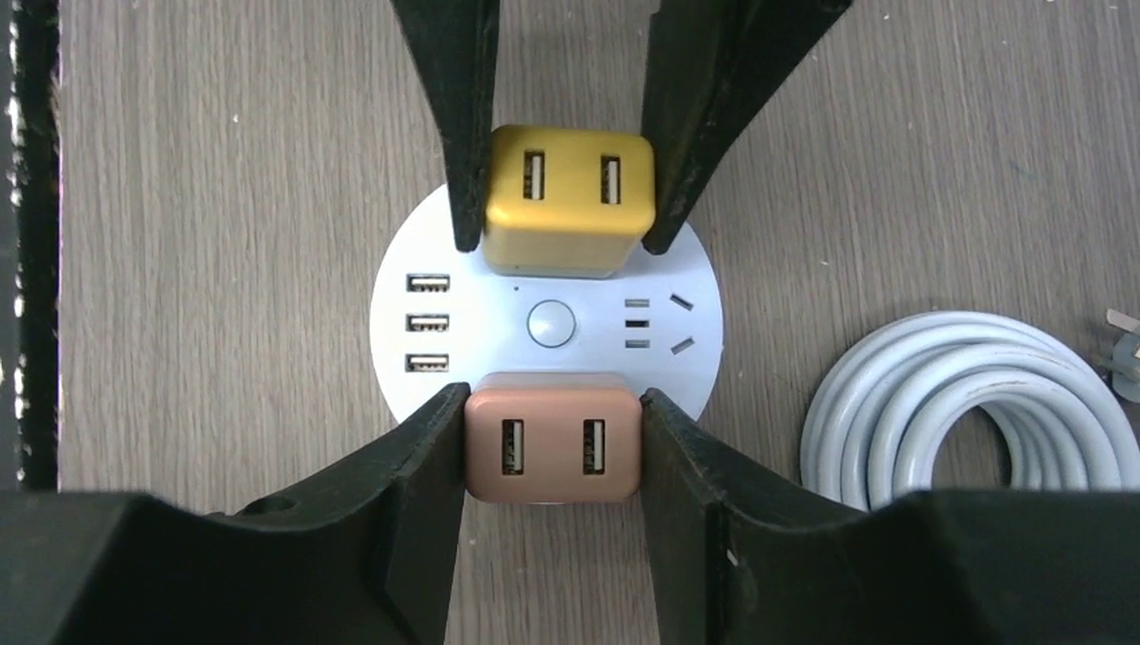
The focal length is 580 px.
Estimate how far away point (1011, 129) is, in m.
0.23
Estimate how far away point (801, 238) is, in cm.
21.7
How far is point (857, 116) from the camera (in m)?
0.22
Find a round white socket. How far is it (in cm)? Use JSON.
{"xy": [468, 323], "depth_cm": 17.4}
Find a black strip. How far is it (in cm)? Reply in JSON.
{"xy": [45, 27], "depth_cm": 20.0}
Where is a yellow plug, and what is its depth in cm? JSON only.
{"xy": [572, 208], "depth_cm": 13.3}
